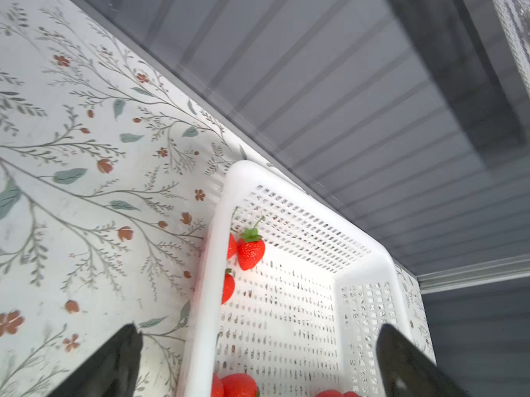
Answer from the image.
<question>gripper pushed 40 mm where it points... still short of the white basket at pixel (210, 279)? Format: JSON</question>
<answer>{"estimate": true}</answer>
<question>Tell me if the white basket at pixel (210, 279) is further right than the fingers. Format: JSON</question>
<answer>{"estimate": false}</answer>
